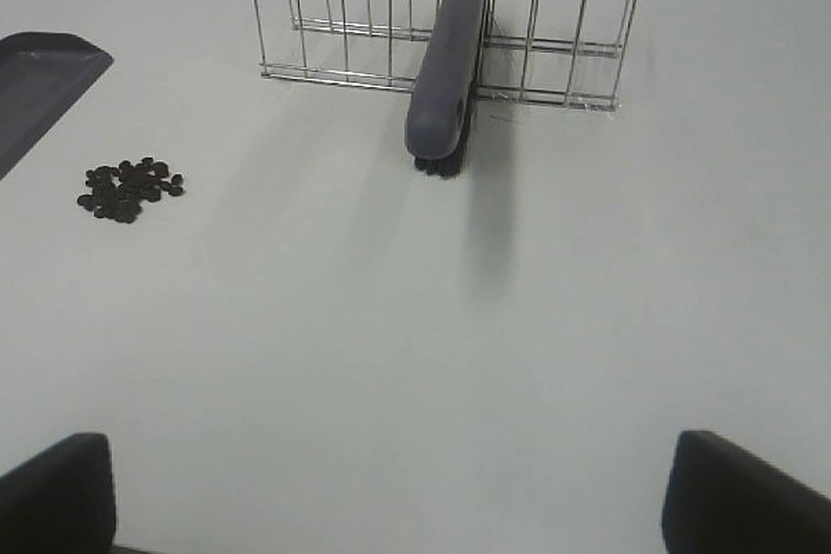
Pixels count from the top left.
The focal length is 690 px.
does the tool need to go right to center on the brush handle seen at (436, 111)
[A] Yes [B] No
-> [A]
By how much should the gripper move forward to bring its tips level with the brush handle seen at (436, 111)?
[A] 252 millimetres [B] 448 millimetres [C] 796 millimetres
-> [A]
